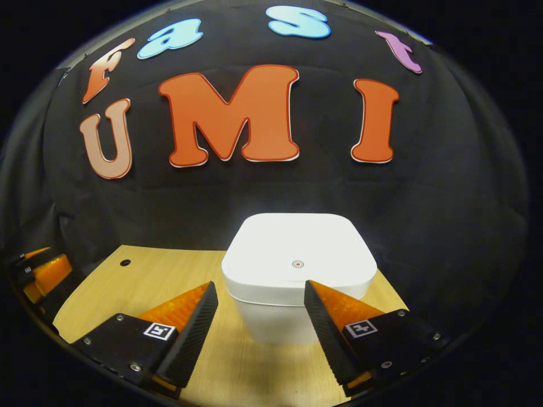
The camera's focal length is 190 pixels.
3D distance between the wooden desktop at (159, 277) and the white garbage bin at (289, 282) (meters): 0.527
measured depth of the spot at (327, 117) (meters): 0.390
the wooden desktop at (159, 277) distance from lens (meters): 0.476
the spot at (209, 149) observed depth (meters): 0.422
